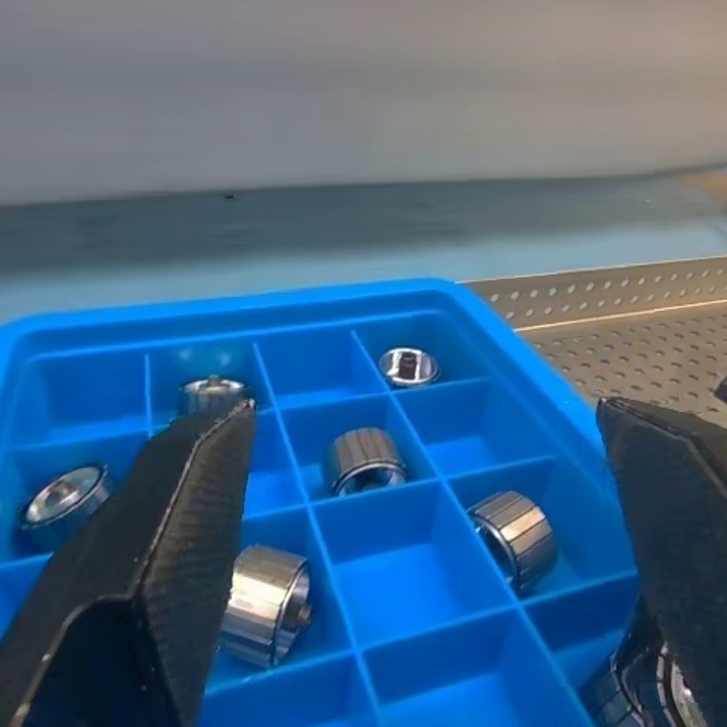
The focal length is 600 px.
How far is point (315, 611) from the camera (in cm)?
19.5
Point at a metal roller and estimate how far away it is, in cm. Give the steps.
Location: (512, 526)
Edges: (494, 494), (542, 575)
Size in the image = √((542 − 494)² + (575 − 494)²) = 94 px
Real size ≈ 3.3 cm
Distance = focal length × real size ÷ size in the image = 600 × 3.3 ÷ 94 = 21.1 cm
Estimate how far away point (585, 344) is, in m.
0.385
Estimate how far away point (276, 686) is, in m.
0.165
